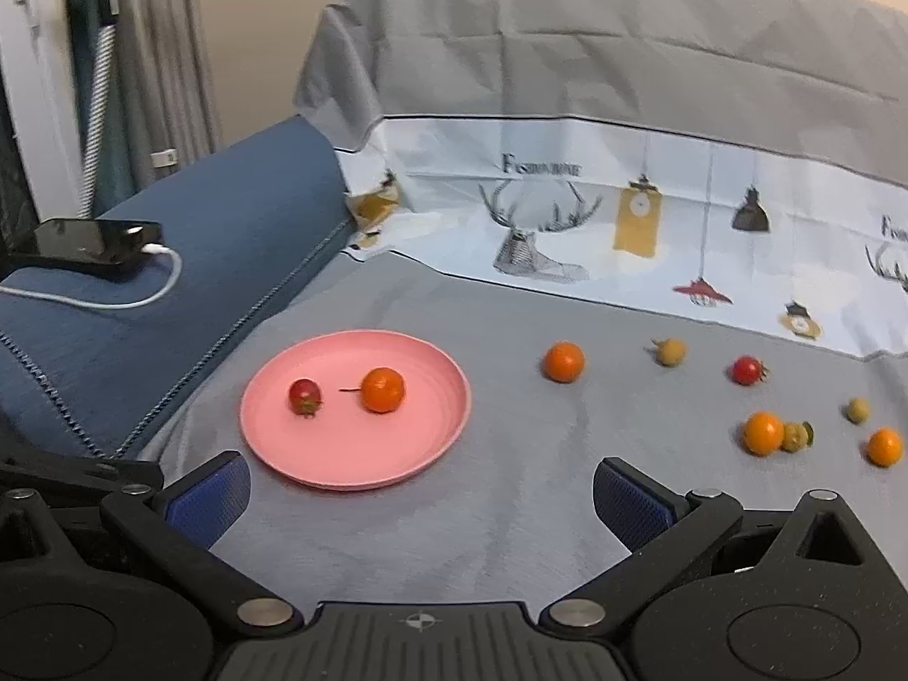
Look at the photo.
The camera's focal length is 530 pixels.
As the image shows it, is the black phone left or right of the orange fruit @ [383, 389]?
left

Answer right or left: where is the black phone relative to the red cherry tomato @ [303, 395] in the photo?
left

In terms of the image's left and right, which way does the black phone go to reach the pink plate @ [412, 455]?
right

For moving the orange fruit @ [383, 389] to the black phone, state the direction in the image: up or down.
up

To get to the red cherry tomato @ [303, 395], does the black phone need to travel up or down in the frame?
down

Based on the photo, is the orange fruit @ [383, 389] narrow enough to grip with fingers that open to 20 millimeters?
Nope.

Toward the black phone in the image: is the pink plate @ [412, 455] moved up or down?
up

